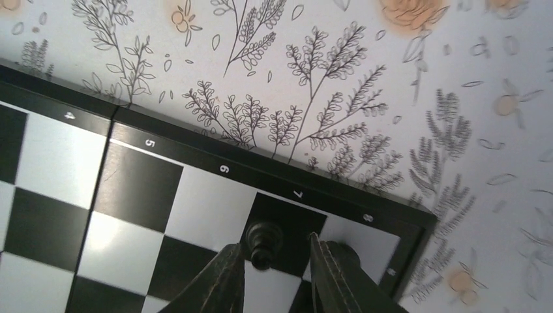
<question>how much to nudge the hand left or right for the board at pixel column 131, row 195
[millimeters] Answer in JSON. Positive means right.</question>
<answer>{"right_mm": -64}</answer>
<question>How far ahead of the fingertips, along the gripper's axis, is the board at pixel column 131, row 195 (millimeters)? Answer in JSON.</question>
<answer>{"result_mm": 26}</answer>
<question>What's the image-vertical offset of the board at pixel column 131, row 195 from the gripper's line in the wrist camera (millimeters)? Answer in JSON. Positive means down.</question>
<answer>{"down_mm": -8}</answer>
